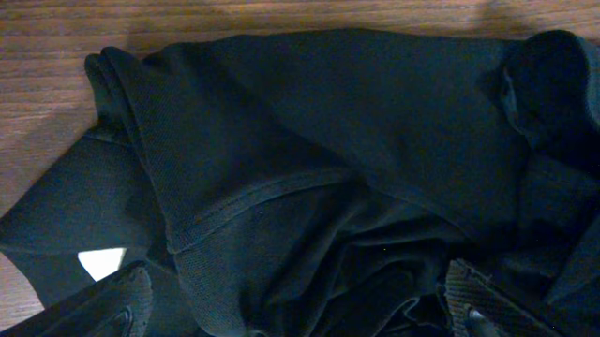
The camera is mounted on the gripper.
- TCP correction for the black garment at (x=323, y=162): 0.011 metres right, 0.012 metres up
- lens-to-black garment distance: 0.143 metres
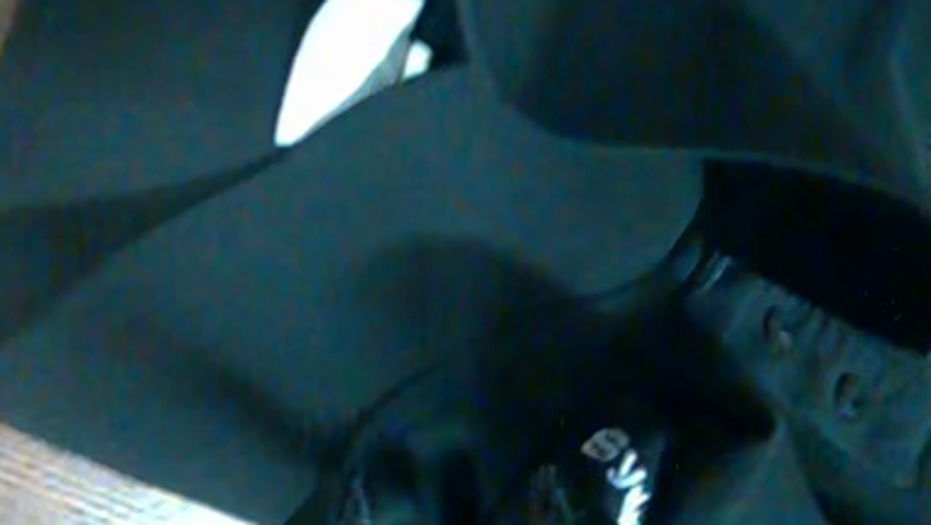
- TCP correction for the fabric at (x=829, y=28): 0.089 metres right, 0.031 metres up
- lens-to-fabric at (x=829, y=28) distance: 0.189 metres
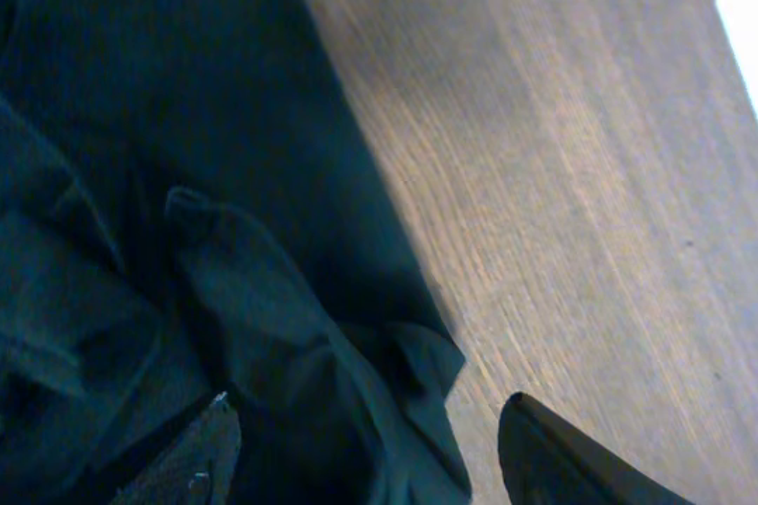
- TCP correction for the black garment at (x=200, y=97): 0.059 metres left, 0.054 metres up
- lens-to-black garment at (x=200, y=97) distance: 0.160 metres
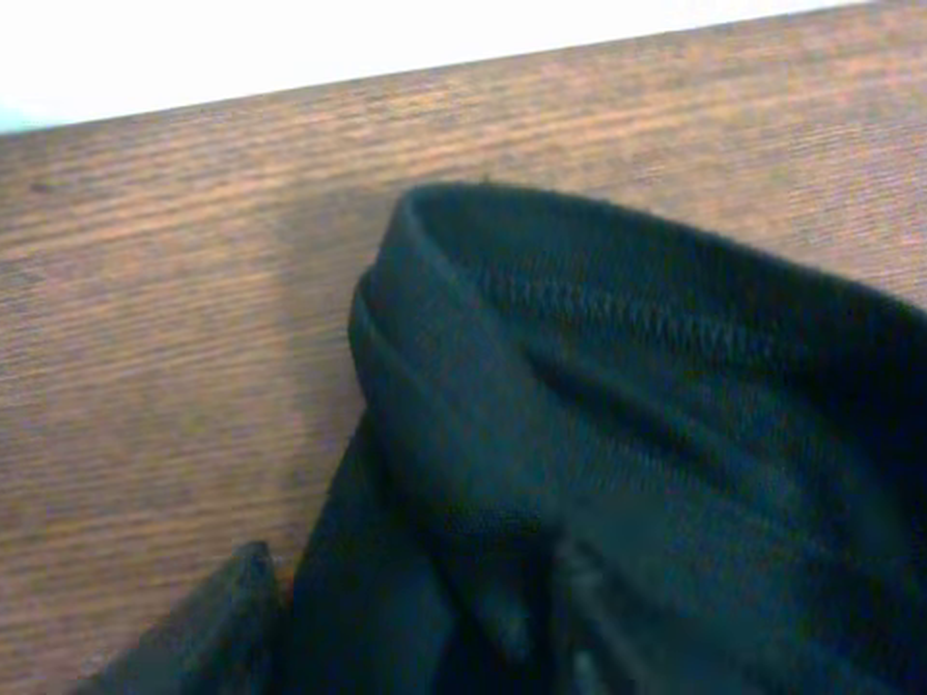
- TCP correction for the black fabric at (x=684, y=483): 0.043 metres right, 0.009 metres up
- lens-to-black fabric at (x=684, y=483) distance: 0.099 metres
